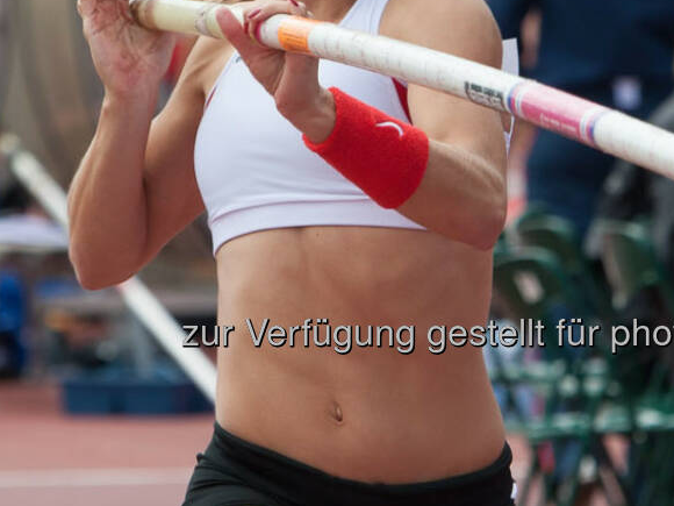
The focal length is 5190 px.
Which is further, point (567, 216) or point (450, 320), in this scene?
point (567, 216)

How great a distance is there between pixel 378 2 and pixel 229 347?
544mm

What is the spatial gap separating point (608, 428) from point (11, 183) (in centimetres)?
1114

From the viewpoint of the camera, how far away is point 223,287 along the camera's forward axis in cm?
759

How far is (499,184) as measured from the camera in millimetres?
7086

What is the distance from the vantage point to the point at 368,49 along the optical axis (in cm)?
670

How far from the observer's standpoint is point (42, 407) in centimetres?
2260

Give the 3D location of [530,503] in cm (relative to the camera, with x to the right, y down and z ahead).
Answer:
(67, 87, 1800)

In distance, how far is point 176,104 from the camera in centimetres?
773

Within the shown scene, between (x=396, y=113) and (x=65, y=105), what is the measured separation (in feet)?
63.3

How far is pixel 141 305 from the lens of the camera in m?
13.3

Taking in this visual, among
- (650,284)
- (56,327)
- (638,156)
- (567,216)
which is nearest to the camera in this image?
(638,156)

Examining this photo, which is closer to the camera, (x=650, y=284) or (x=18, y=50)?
(x=650, y=284)

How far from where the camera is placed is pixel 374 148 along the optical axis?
263 inches

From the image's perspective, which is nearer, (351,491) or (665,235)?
(351,491)

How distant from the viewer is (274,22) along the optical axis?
6631 mm

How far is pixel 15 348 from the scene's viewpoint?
23.9 m

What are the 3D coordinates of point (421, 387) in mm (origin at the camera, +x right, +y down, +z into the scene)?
(118, 189, 7270)

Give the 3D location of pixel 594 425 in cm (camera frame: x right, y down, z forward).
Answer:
(69, 46, 1399)

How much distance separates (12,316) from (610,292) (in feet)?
27.4

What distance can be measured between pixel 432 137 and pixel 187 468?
12.5 meters

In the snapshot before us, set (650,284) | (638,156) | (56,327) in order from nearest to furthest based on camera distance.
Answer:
(638,156) → (650,284) → (56,327)

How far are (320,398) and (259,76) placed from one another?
0.74m
